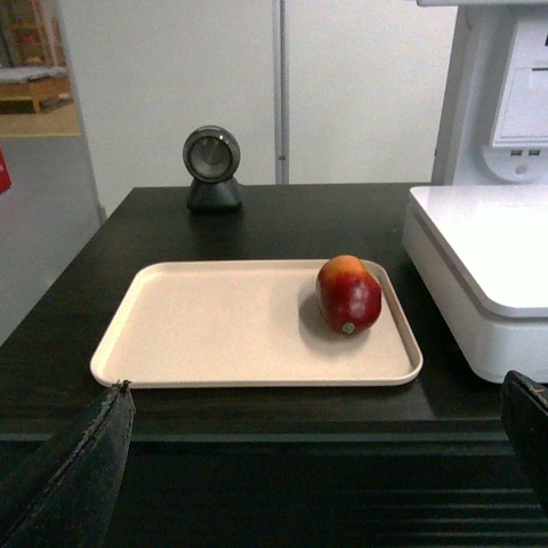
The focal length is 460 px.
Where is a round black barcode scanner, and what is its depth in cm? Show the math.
Pixel: (214, 166)
Edge pixels: (210, 125), (213, 211)
Size in pixels = √((213 − 210)² + (211 − 125)²) = 86 px
Physical size ≈ 13.4 cm
Distance from the camera = focal length × physical size / size in pixels = 460 × 13.4 / 86 = 71.7 cm
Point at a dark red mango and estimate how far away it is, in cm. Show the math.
Pixel: (349, 295)
Edge pixels: (322, 307), (377, 280)
Size in pixels = √((377 − 322)² + (307 − 280)²) = 61 px
Physical size ≈ 6.1 cm
Distance from the camera = focal length × physical size / size in pixels = 460 × 6.1 / 61 = 46.0 cm
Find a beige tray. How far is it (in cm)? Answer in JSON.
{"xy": [216, 330], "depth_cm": 47.3}
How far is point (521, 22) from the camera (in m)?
0.527
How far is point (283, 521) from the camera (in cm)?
41.7
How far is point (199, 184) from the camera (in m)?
0.748
